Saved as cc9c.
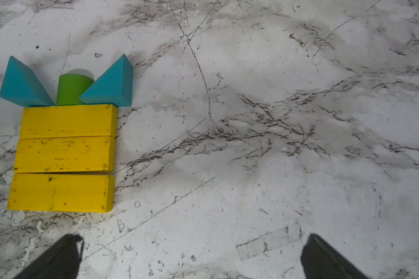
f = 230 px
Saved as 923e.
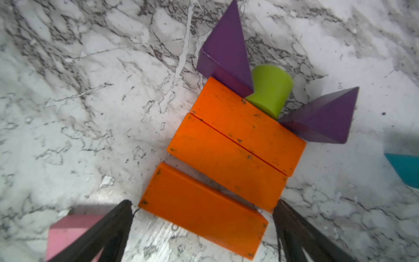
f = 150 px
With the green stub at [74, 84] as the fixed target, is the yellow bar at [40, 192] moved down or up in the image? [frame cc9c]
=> Up
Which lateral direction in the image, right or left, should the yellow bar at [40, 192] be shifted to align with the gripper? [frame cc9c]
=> Right
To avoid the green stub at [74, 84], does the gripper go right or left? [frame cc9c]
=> Right
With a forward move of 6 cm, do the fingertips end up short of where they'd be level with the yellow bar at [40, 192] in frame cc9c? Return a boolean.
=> True
